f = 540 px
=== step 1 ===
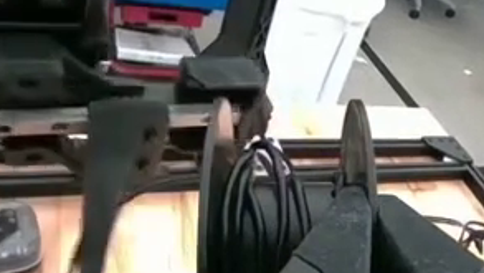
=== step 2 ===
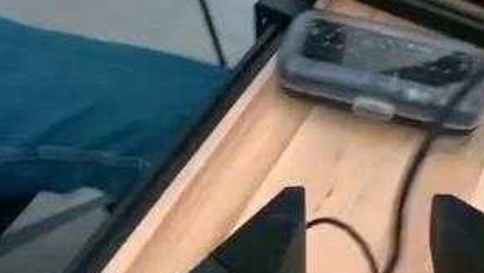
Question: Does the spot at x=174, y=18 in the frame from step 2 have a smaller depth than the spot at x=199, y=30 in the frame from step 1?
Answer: yes

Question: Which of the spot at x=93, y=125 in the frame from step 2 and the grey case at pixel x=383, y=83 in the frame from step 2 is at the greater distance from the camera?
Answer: the spot at x=93, y=125 in the frame from step 2

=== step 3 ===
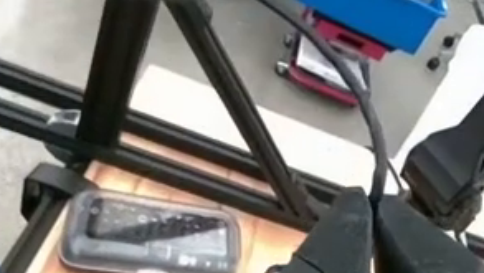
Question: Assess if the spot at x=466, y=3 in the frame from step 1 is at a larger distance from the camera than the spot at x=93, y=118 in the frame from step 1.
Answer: yes

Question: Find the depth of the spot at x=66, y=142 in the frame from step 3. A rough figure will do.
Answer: 0.6 m

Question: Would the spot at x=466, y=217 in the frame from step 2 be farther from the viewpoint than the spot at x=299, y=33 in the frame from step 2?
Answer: no

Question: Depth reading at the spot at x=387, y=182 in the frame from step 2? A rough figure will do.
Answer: 0.4 m

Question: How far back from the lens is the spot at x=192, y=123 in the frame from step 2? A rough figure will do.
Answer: 0.4 m

